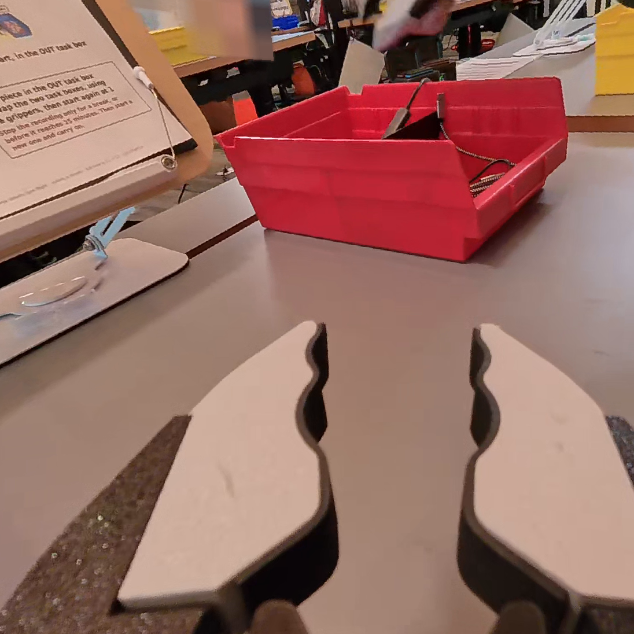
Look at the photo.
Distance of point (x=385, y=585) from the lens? 185 millimetres
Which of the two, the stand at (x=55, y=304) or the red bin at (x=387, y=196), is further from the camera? The stand
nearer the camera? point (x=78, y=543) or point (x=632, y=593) Point (x=632, y=593)
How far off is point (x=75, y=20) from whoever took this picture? 461 millimetres
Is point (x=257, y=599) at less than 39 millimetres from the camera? No
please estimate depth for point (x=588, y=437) 76 millimetres
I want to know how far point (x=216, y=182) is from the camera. 3617 millimetres
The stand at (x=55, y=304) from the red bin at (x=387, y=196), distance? 330 millimetres
